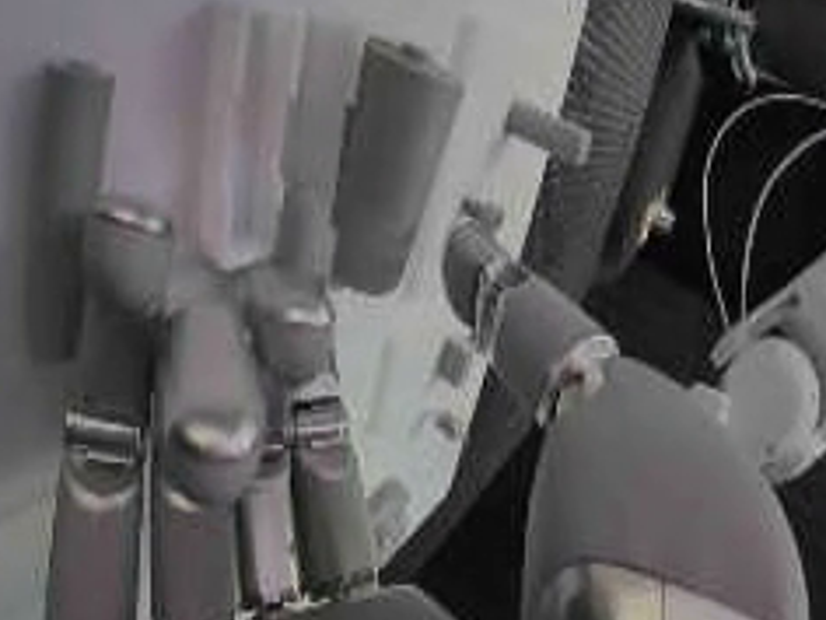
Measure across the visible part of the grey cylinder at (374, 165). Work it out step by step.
Physical size ~ 2.7 cm
Edge pixels: (343, 159), (432, 178)
Apparent size = sqrt((432 - 343)**2 + (178 - 159)**2) = 91 px
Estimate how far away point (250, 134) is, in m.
0.122
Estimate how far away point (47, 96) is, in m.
0.079
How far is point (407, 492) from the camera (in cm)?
34.4
